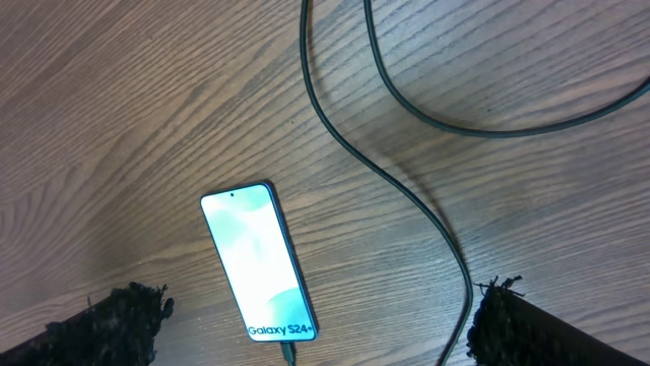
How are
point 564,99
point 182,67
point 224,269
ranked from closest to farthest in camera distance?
point 564,99
point 182,67
point 224,269

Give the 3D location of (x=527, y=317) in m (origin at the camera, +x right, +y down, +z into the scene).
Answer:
(0.047, 0.031, 0.074)

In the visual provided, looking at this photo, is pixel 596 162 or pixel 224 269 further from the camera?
pixel 224 269

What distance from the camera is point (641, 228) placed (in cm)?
22.1

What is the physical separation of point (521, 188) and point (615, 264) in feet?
0.280

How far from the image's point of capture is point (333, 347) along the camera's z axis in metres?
0.317

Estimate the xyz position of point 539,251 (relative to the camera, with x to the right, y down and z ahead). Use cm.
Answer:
(16.2, 5.2, 24.3)

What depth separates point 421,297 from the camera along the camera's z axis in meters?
0.278

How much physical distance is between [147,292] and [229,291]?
0.862ft

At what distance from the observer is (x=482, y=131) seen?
22.9 centimetres

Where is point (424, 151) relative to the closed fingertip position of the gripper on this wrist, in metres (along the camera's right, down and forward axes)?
(0.076, -0.057, 0.151)

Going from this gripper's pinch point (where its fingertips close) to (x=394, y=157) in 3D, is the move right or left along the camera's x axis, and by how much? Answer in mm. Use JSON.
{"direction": "right", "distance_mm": 56}

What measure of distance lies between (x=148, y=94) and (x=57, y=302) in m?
0.317

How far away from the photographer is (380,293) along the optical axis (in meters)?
0.288

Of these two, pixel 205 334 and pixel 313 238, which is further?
pixel 205 334

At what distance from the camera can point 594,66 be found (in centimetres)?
20.4

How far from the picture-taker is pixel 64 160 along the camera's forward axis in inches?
13.62

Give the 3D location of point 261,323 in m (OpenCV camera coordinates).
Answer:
(-0.059, 0.140, 0.323)

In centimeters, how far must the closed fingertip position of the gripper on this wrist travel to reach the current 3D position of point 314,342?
25.8

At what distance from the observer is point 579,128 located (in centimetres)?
21.5

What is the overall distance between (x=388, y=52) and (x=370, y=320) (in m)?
0.228

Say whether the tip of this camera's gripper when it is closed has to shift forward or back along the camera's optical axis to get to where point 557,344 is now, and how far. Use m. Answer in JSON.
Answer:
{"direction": "back", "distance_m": 0.029}

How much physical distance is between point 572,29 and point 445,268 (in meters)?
0.185

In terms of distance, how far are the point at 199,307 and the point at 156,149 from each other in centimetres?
17.1

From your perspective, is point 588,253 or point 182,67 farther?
point 182,67

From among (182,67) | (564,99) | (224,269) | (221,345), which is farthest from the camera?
(221,345)

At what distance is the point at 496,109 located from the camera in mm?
225
